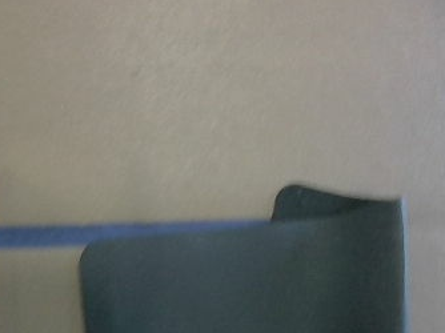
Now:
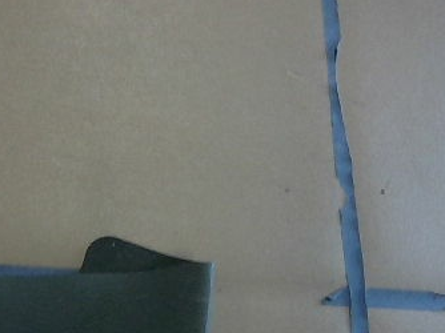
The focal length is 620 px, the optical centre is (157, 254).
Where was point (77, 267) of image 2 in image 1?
[269, 216]
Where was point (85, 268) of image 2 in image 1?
[277, 217]
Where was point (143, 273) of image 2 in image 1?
[334, 216]
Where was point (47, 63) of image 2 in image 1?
[214, 23]
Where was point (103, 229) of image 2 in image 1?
[287, 178]
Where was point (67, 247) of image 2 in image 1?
[257, 198]
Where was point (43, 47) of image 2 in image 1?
[207, 8]
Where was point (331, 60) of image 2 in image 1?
out of view
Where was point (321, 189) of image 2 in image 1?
out of view
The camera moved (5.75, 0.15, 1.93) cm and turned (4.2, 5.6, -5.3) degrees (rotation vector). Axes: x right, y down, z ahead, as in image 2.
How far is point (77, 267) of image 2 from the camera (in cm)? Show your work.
Match in image 1: (269, 216)
Lens distortion: small
Corrected for the turn = (269, 216) rotated by (-4.2, -5.6, 5.3) degrees = (208, 269)
Parallax in x = 208 - 77 = 131 px
Pixels from centre = 208 - 157 = 51 px
Depth = (focal length * move right - pixels from centre * move ahead) / parallax = (620 * 5.75 - 51 * 1.93) / 131 = (3565 - 98.43) / 131 = 3466.57 / 131 = 26.5 cm
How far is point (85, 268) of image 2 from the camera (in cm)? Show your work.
Match in image 1: (277, 217)
Lens distortion: small
Corrected for the turn = (277, 217) rotated by (-4.2, -5.6, 5.3) degrees = (216, 271)
Parallax in x = 216 - 85 = 131 px
Pixels from centre = 216 - 157 = 59 px
Depth = (focal length * move right - pixels from centre * move ahead) / parallax = (620 * 5.75 - 59 * 1.93) / 131 = (3565 - 113.87) / 131 = 3451.13 / 131 = 26.3 cm
